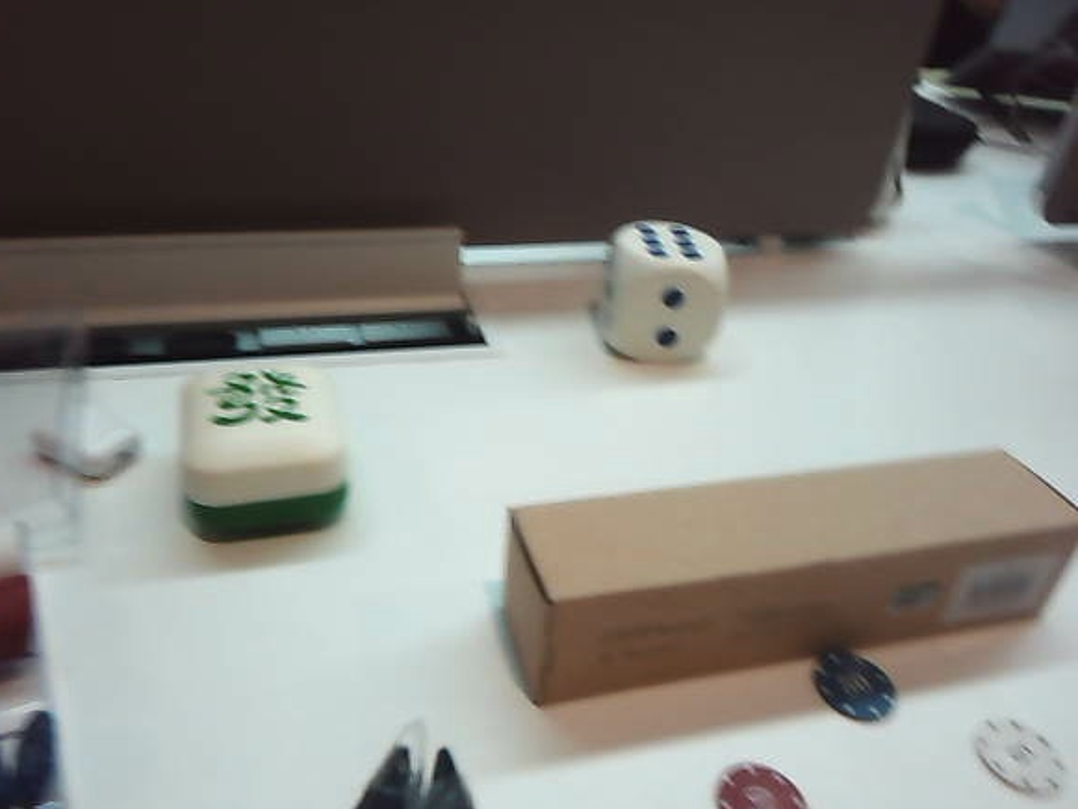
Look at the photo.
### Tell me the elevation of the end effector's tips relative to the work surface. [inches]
I'd estimate 9.6 inches.

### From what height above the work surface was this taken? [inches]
The camera is at 13.1 inches.

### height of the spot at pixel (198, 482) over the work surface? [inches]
It's 1.7 inches up.

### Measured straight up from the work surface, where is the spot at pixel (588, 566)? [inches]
It's 2.6 inches up.

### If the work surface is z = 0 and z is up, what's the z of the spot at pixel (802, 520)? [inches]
It's 2.6 inches up.

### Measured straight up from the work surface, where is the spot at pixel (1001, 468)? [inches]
Its height is 2.6 inches.

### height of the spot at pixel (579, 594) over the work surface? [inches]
It's 2.6 inches up.

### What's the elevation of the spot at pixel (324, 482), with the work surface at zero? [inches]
Its height is 1.4 inches.

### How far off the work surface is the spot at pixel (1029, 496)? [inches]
Its height is 2.6 inches.

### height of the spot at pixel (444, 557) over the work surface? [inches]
It's 0.0 inches up.

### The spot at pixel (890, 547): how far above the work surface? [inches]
Its height is 2.6 inches.

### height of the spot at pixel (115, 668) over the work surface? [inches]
It's 0.0 inches up.

